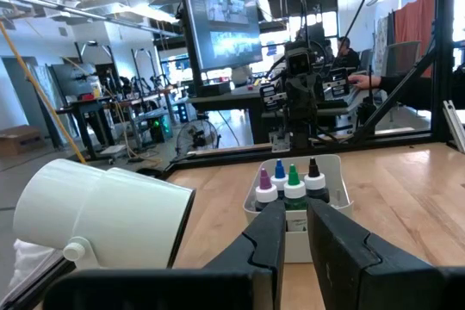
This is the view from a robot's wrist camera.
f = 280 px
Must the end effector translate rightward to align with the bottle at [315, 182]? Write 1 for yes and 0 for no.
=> 1
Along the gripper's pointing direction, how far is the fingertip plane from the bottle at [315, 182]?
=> Roughly 23.6 cm.
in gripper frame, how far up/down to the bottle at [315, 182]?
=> Down: 9.8 cm.
